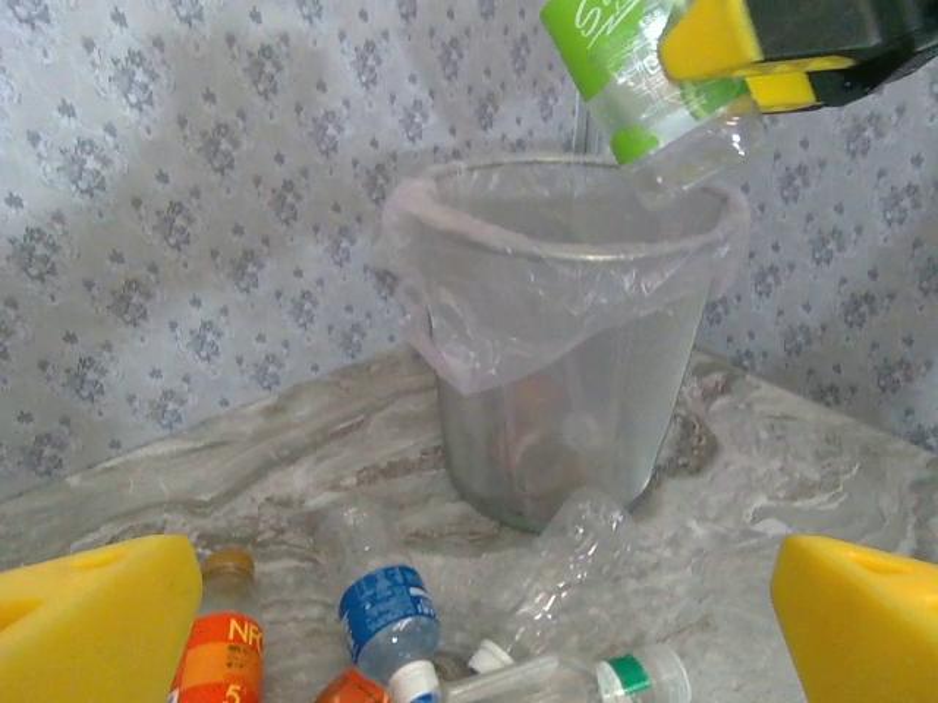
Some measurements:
How far is the translucent bag-lined bin at pixel (557, 381) in front of your fingers, counting only the gripper's forward direction, in cm? Digits only.
30.3

Give me the side offset to the translucent bag-lined bin at pixel (557, 381), measured from the fingertips. Answer in cm. Digits only. Positive means left.
-5.5

